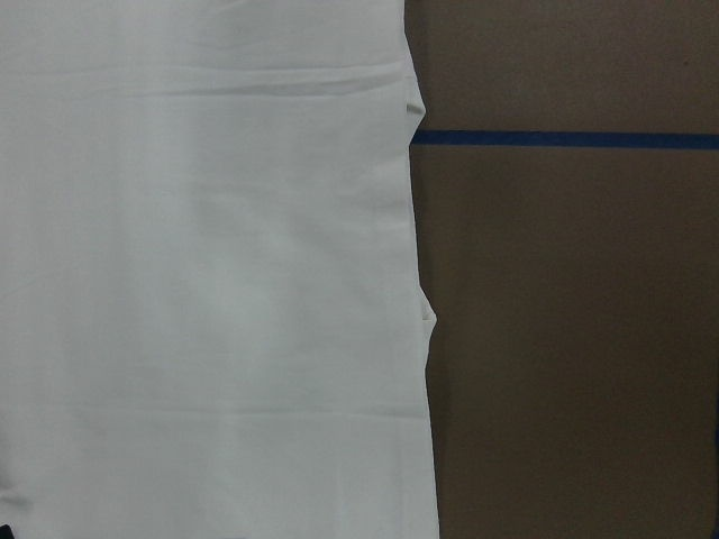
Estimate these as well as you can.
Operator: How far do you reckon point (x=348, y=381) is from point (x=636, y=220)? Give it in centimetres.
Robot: Roughly 21.9 cm.
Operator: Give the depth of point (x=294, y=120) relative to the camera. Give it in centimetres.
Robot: 37.2 cm or so.
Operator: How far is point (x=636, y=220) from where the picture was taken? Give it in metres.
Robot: Approximately 0.342 m.
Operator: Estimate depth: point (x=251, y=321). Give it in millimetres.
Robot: 370 mm.
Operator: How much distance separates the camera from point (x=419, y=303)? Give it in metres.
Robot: Close to 0.355 m.
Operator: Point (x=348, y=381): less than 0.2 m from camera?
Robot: no
